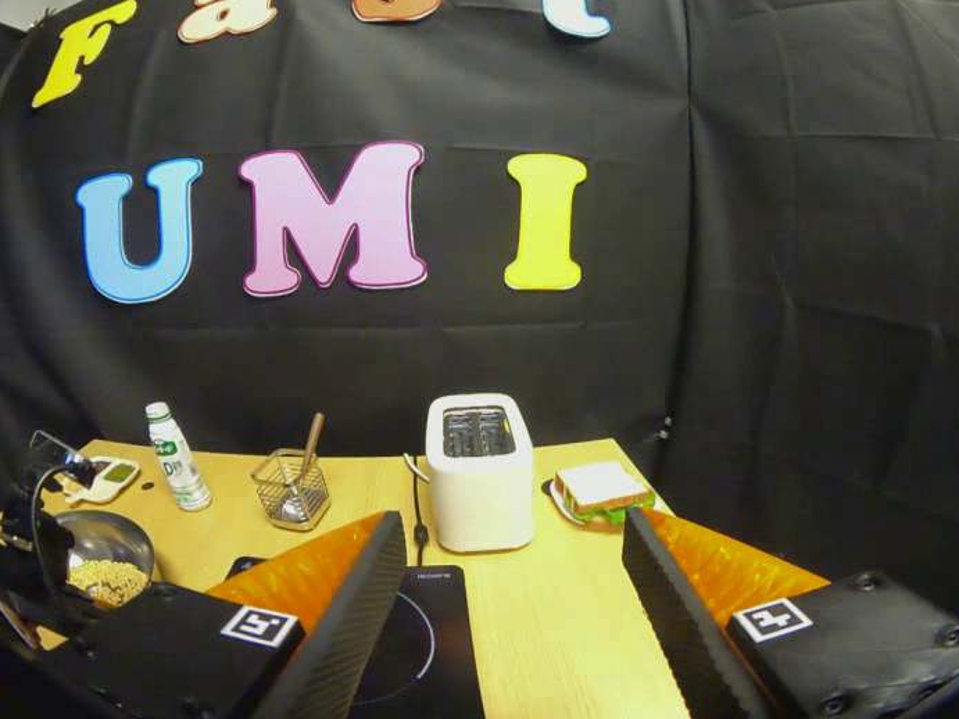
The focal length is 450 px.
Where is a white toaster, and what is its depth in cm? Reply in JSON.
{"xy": [475, 435], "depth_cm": 54.9}
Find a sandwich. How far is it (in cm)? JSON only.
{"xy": [598, 490], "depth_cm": 54.9}
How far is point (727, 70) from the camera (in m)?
0.853
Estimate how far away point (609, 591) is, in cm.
41.1
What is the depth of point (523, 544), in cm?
49.8
